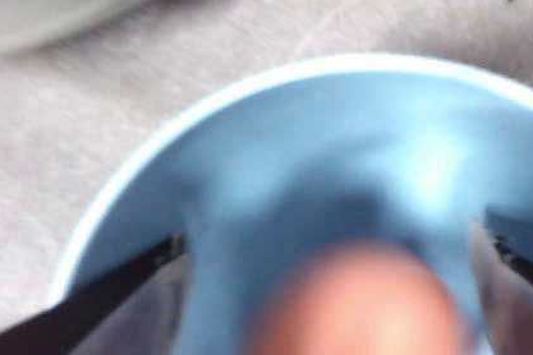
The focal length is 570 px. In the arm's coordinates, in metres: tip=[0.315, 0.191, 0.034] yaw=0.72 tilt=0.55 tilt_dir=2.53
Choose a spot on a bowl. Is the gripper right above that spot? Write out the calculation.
Bowl: at (427, 128)
Where the gripper would land: (334, 249)
Offset right in the picture ≈ 0.022 m
Offset up in the picture ≈ 0.026 m
Picture right, in the arm's axes = (cos(yaw), sin(yaw)) = (cos(0.72), sin(0.72)) = (0.752, 0.659)
Picture up, in the arm's axes = (-sin(yaw), cos(yaw)) = (-0.659, 0.752)
Move = offset right × picture right + offset up × picture up = 0.022 × (0.752, 0.659) + 0.026 × (-0.659, 0.752) = (-0.001, 0.034) m
Target = tip + move = (0.315, 0.191) + (-0.001, 0.034) = (0.314, 0.225) m
Distance to move = √((-0.001)² + 0.034²) = 0.034 m
Lined up (within 0.02 m)? 0.034 ≥ 0.02, so no
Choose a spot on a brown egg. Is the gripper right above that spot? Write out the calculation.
Brown egg: at (357, 344)
Where the gripper would land: (334, 249)
Offset right in the picture ≈ 0.007 m
Offset up in the picture ≈ -0.018 m
Picture right, in the arm's axes = (cos(yaw), sin(yaw)) = (cos(0.72), sin(0.72)) = (0.752, 0.659)
Picture up, in the arm's axes = (-sin(yaw), cos(yaw)) = (-0.659, 0.752)
Move = offset right × picture right + offset up × picture up = 0.007 × (0.752, 0.659) + (-0.018) × (-0.659, 0.752) = (0.017, -0.009) m
Target = tip + move = (0.315, 0.191) + (0.017, -0.009) = (0.332, 0.182) m
Distance to move = √(0.017² + (-0.009)²) = 0.019 m
Lined up (within 0.02 m)? 0.019 < 0.02, so yes
